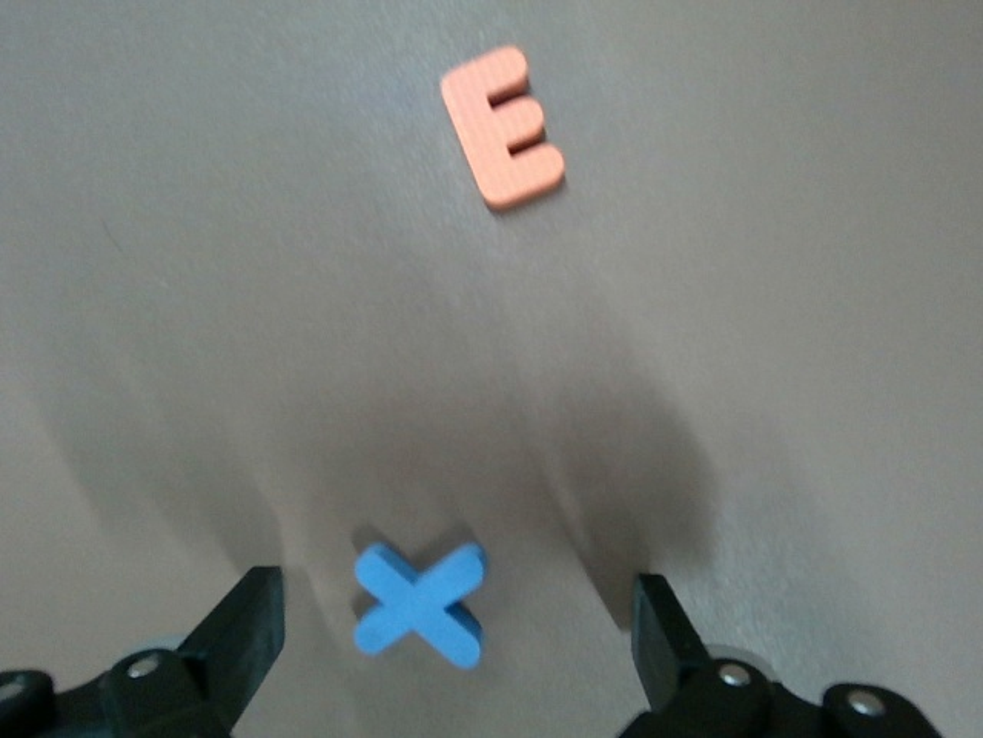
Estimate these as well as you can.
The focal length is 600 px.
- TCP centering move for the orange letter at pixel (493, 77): right by 1.0cm; up by 13.2cm
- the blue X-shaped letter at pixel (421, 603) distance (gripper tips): 2.2cm
